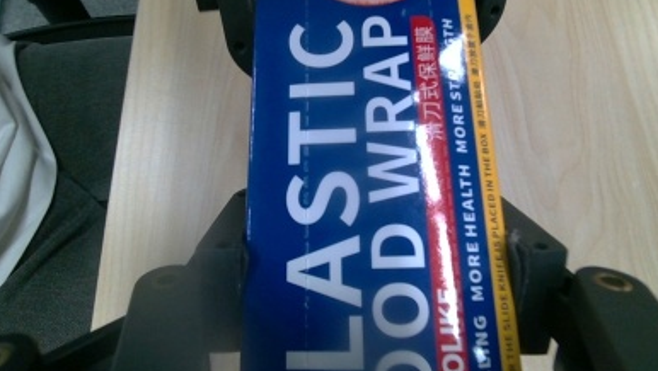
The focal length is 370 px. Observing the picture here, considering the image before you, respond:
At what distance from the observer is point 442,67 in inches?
2.93

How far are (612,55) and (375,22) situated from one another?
0.682 ft

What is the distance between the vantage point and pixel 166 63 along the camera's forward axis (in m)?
0.226

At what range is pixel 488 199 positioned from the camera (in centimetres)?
6.8

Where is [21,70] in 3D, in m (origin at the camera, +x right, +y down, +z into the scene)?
(-0.273, -0.102, 0.328)

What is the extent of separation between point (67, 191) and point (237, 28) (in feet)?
0.987

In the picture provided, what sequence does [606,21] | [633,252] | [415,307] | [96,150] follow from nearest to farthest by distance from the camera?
[415,307]
[633,252]
[606,21]
[96,150]

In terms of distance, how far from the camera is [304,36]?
7.6 cm

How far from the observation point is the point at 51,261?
0.933 ft

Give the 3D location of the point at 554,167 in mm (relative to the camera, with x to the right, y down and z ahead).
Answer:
(119, -9, 194)

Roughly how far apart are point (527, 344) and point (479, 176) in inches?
1.33

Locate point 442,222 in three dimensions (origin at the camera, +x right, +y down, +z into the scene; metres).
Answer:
(0.021, 0.007, 0.067)

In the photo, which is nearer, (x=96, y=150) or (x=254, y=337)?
(x=254, y=337)

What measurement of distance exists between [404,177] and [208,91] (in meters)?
0.181

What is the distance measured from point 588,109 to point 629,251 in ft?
0.254

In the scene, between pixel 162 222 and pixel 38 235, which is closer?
pixel 162 222

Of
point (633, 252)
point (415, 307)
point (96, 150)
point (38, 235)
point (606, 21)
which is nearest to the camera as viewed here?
point (415, 307)

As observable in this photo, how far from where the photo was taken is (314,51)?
0.076 metres

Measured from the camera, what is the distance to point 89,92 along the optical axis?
0.325 meters

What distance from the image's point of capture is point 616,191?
188mm

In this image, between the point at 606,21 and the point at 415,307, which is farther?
the point at 606,21

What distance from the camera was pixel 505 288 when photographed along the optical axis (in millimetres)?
67

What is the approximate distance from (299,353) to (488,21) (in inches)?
3.67
